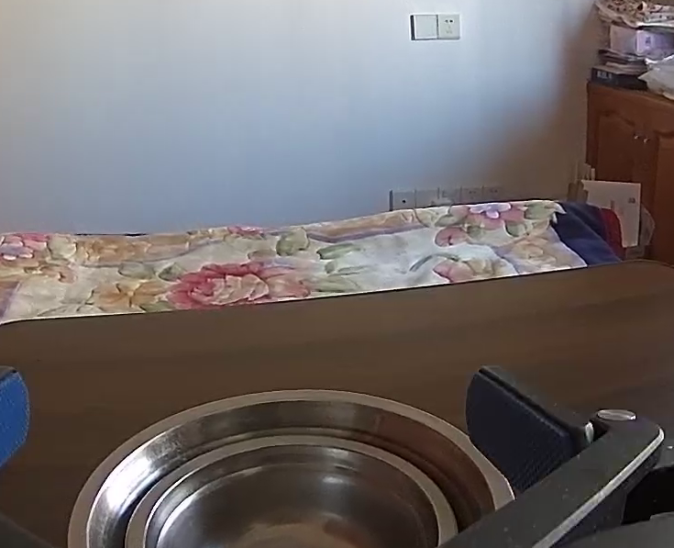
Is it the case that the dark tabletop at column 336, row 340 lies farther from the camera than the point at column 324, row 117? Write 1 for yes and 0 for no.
0

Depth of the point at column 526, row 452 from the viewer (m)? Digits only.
0.12

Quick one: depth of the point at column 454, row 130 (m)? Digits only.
2.34

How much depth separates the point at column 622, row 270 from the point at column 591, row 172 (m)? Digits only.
1.76

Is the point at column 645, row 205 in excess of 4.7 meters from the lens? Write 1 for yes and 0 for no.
0

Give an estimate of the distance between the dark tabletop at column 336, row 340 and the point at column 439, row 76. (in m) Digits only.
1.89

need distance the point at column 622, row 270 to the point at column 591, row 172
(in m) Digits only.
1.92

